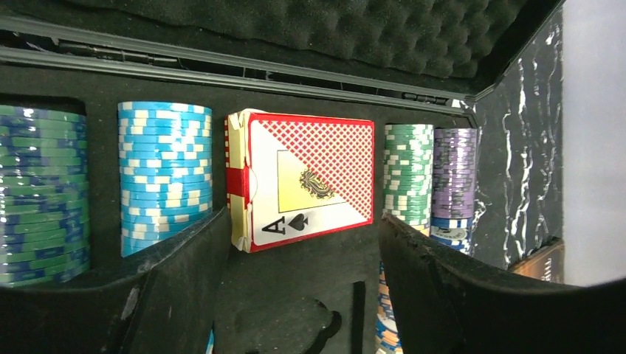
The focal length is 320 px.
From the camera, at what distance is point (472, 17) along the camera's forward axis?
22.0 cm

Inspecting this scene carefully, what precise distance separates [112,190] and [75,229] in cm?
2.1

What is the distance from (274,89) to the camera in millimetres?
169

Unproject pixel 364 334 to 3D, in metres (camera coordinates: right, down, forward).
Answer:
(0.040, 0.108, 0.222)

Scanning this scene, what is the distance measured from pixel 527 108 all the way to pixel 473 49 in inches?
8.84

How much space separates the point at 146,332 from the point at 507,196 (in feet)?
1.431

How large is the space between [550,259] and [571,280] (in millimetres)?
91

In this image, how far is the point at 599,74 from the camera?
1.481ft

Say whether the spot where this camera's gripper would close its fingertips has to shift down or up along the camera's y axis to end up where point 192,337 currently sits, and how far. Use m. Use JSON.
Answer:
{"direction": "down", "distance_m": 0.034}

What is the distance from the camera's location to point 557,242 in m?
0.471

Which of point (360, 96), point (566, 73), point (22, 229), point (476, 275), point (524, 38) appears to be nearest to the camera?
point (476, 275)

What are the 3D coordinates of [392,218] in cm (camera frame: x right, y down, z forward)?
(3.5, 1.6, 13.2)

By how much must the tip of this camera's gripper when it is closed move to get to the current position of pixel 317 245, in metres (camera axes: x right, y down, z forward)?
(0.008, 0.022, 0.043)

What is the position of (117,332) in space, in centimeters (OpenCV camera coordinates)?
(-3.8, 3.1, 6.4)

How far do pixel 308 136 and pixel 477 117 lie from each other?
26.1 centimetres

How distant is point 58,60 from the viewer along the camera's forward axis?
123 millimetres

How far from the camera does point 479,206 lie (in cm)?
36.9

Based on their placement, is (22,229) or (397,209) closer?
(22,229)

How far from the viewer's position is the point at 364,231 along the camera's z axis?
0.690 ft

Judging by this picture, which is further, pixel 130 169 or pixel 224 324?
pixel 224 324

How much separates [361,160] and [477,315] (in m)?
0.136

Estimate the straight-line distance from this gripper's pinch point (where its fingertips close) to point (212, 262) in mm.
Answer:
45

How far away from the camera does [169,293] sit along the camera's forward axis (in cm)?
8.7

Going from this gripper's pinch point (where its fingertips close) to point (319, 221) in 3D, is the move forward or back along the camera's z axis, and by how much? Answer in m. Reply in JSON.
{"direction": "forward", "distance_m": 0.032}

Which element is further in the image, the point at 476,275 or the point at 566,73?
the point at 566,73

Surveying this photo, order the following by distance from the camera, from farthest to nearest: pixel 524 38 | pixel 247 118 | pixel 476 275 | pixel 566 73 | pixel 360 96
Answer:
pixel 566 73, pixel 524 38, pixel 360 96, pixel 247 118, pixel 476 275

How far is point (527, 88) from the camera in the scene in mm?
398
